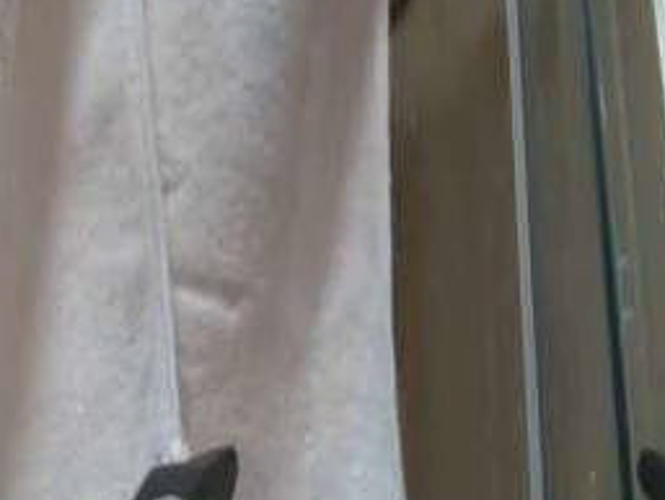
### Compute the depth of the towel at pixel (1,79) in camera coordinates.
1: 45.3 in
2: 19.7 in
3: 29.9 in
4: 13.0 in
4

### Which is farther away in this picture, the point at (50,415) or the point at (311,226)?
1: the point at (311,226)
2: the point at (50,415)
1

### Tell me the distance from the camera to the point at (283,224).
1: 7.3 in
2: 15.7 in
2

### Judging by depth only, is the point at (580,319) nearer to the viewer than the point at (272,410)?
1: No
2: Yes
1

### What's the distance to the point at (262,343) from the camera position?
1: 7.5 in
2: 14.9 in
2

